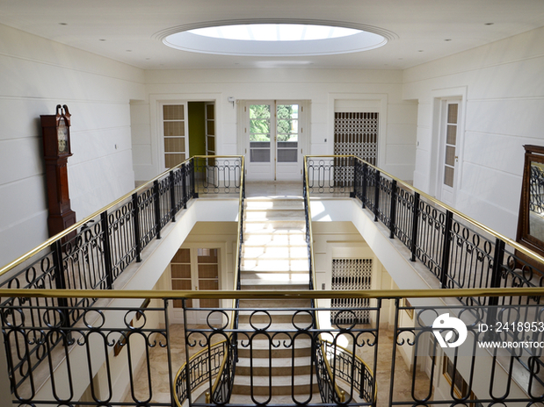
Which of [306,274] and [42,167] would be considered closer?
[42,167]

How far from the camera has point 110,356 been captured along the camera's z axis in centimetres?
985

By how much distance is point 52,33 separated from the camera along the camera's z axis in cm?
684

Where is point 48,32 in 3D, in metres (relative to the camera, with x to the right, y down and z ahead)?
(-3.36, -2.58, 6.76)

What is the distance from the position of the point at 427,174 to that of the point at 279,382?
592cm

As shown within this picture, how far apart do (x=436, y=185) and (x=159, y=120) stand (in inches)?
299

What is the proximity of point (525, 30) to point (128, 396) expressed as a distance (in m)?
11.0

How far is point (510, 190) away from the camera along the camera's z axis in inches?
270

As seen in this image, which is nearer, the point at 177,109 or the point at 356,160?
the point at 356,160

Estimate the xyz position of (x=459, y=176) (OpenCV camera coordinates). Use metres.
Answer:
(3.68, -0.53, 8.76)

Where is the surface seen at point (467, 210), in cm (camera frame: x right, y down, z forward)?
(369, 12, 838)

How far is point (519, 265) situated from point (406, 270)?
1456 mm

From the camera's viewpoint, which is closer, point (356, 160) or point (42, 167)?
point (42, 167)

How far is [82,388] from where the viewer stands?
4.07 metres

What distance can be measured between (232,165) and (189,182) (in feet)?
7.30

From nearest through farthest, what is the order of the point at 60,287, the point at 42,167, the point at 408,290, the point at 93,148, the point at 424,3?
the point at 408,290, the point at 60,287, the point at 424,3, the point at 42,167, the point at 93,148

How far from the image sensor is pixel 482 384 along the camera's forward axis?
3.84 metres

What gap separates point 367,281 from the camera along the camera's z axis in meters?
13.3

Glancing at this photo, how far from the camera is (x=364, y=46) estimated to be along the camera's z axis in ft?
29.1

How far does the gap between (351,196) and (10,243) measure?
22.4 feet

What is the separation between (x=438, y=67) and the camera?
32.3ft

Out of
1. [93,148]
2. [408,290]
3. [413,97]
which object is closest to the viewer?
[408,290]

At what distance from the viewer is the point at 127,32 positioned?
6868mm
